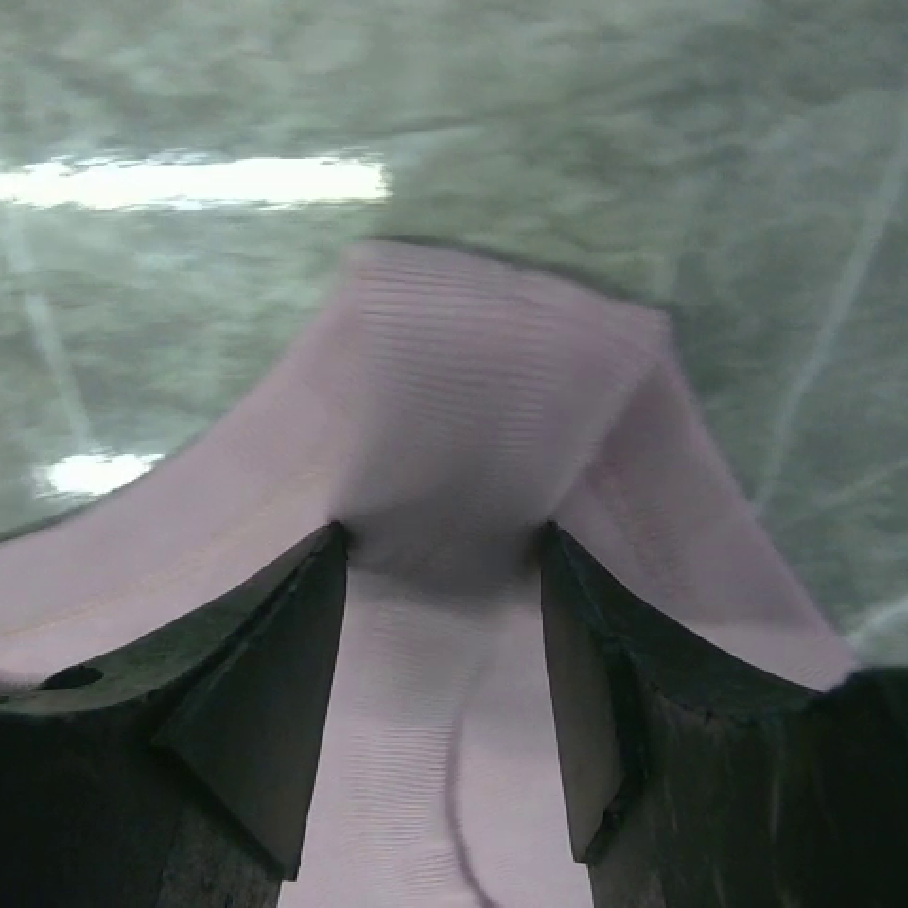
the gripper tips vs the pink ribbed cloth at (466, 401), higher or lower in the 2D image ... lower
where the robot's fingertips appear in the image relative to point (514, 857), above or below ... above
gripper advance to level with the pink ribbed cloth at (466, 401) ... 16 millimeters
